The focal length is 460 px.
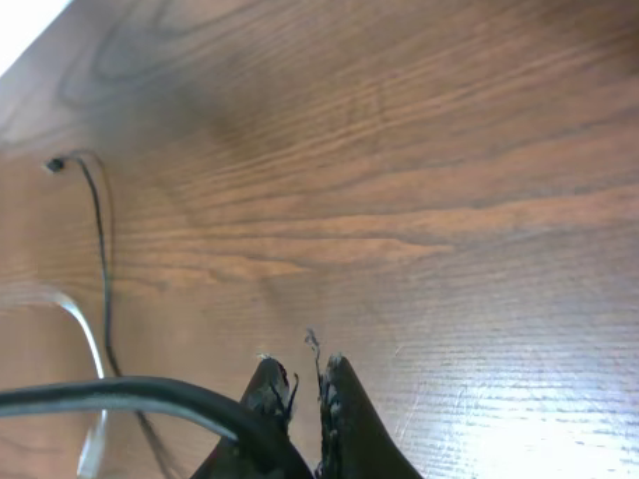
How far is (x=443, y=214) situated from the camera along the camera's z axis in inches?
10.35

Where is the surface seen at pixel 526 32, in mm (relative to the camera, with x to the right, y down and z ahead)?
(106, -106, 235)

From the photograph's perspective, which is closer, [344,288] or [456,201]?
[456,201]

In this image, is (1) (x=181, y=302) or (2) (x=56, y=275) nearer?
(1) (x=181, y=302)

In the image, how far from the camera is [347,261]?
0.992 ft

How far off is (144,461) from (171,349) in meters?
0.133

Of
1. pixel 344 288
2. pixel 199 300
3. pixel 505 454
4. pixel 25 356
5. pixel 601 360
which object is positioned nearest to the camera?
pixel 601 360

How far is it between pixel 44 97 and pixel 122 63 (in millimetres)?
186

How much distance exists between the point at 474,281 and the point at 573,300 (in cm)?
4.8

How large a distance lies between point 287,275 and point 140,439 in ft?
0.875

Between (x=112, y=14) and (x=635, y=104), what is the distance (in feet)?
1.548

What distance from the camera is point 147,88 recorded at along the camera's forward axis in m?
0.428

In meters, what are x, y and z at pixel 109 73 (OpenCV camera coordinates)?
(-0.222, -0.176, 0.468)

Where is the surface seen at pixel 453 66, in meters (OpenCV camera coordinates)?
(0.075, -0.098, 0.257)

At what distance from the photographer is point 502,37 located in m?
0.241

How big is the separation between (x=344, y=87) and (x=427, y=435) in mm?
224

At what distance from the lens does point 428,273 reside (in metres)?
0.270

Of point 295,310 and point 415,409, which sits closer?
point 415,409

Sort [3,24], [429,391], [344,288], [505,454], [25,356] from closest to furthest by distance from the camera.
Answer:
[505,454]
[429,391]
[344,288]
[3,24]
[25,356]

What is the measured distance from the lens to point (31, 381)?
60.7cm

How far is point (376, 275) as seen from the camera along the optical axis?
28.9cm

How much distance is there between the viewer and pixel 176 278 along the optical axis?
0.409m

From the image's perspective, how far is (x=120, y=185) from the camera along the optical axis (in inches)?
18.10
